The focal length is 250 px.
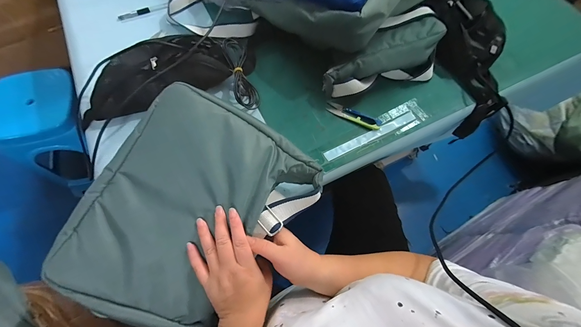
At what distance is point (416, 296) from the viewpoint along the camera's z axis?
0.26m

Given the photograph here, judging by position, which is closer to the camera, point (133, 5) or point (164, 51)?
point (164, 51)

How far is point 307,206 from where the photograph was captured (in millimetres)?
390

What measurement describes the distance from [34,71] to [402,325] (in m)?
1.27

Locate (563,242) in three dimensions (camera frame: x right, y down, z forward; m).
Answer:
(0.697, 0.202, 0.626)

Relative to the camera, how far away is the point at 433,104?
0.53 meters

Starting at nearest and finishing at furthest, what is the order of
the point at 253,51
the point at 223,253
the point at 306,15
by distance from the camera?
the point at 223,253 → the point at 306,15 → the point at 253,51

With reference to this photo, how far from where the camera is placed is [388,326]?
0.24m

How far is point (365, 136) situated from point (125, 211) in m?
0.43

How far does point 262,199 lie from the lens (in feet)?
1.19

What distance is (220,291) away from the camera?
32.3 centimetres

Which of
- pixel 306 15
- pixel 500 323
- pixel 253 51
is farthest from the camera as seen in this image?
pixel 253 51

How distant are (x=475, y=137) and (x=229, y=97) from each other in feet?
4.32

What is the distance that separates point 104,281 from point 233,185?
21.1 centimetres

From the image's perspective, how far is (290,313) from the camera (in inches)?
12.61

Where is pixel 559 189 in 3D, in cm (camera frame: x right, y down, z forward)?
(95.1, 9.4, 86.8)

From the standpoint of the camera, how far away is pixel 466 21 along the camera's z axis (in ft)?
1.74

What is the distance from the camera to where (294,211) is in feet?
1.26

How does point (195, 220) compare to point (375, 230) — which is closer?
point (195, 220)

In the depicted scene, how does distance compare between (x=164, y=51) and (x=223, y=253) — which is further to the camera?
(x=164, y=51)

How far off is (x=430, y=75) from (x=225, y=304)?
22.86 inches

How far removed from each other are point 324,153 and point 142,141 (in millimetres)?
308

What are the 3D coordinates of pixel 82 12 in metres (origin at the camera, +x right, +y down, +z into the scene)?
(-0.507, -0.369, 0.597)
